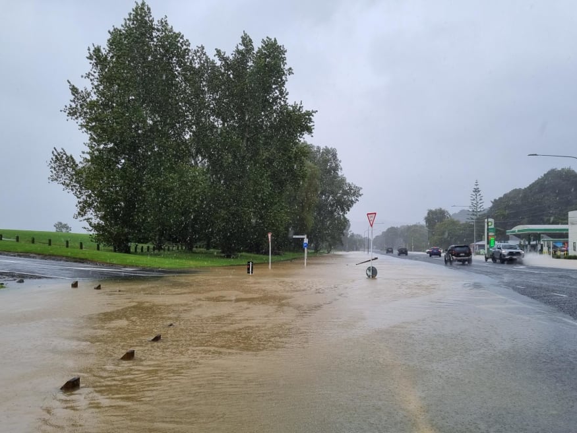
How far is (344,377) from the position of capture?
18.6 ft

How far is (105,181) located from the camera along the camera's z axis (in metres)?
36.0

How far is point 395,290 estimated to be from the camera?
16883mm

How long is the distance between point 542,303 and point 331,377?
9840 mm

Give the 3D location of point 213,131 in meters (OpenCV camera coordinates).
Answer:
(-7.33, -8.34, 44.17)

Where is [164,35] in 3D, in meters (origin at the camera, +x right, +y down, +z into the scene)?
(-11.32, -16.47, 41.02)

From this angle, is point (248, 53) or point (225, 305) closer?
point (225, 305)

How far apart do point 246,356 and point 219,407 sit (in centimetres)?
222

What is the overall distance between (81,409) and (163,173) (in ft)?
112

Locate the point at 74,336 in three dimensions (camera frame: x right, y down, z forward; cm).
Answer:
(-391, 219, 824)

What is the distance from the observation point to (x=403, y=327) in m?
9.14

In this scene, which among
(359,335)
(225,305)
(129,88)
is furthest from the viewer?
(129,88)

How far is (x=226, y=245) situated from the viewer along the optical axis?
4265 centimetres

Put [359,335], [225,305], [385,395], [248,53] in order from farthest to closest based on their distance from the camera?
[248,53], [225,305], [359,335], [385,395]

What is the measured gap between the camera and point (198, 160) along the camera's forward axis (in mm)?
46373

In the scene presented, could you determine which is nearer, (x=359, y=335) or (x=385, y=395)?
(x=385, y=395)

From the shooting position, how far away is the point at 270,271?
28762mm

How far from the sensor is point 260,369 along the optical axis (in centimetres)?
603

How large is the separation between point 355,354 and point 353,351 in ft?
0.71

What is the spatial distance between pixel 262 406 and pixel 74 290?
1293 cm

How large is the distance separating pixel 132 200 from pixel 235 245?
10.6 metres

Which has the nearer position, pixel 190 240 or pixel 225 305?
pixel 225 305

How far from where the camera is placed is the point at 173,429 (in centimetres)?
401
